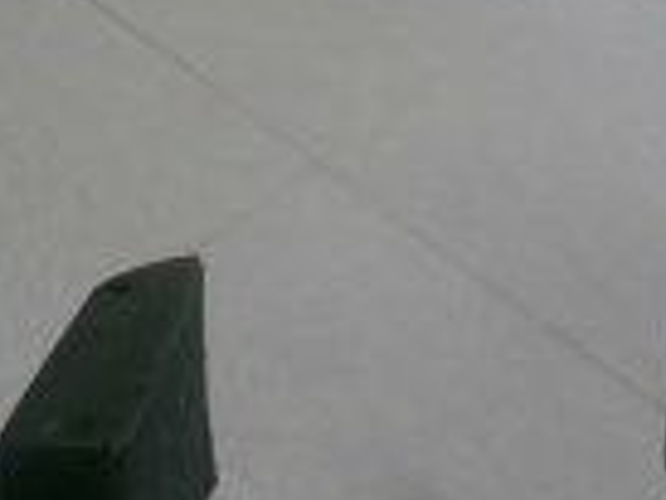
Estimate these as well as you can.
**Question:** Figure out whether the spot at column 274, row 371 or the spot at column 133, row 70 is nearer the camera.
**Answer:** spot at column 274, row 371

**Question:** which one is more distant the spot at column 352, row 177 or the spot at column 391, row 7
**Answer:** spot at column 391, row 7

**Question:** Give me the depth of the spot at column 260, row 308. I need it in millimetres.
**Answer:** 164

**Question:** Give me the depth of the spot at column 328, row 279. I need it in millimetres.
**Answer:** 167

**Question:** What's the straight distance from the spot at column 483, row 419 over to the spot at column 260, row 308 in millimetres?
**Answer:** 39

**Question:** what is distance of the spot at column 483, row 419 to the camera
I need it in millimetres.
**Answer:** 150

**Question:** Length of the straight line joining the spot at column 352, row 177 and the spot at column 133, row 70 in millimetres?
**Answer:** 50

